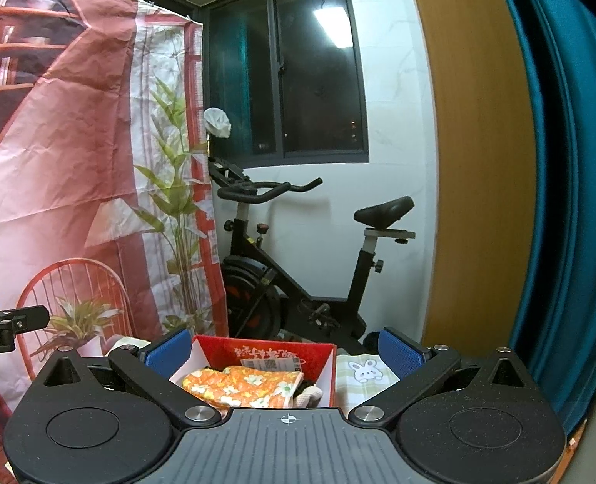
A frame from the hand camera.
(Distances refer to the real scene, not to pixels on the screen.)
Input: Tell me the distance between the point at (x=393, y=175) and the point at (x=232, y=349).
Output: approx 3.6 ft
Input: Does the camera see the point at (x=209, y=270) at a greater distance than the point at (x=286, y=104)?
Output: no
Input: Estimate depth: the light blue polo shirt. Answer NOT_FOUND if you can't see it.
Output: NOT_FOUND
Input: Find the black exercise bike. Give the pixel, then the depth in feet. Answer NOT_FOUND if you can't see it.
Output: (x=283, y=278), 4.3 ft
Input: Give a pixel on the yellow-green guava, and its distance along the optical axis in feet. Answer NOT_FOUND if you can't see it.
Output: NOT_FOUND
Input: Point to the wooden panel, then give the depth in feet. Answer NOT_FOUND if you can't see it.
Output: (x=476, y=166), 2.1 ft
